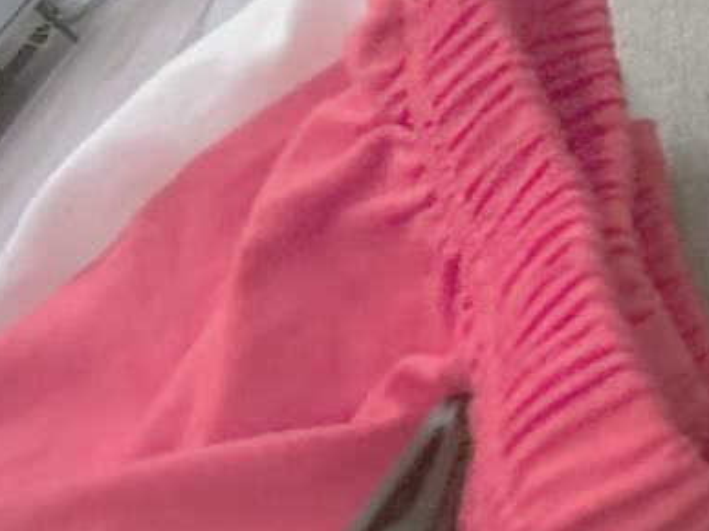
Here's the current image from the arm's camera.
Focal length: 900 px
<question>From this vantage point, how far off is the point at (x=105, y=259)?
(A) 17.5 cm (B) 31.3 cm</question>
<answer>(A)</answer>
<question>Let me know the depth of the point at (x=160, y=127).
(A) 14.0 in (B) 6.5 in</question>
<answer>(B)</answer>
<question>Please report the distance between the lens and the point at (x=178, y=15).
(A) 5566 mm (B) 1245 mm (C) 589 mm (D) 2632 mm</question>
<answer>(D)</answer>
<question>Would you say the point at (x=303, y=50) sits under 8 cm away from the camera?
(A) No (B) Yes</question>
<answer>(A)</answer>
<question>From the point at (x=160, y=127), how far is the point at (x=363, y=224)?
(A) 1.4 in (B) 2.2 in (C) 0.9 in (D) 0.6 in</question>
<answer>(B)</answer>
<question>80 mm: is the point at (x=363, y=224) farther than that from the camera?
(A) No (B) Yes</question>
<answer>(B)</answer>
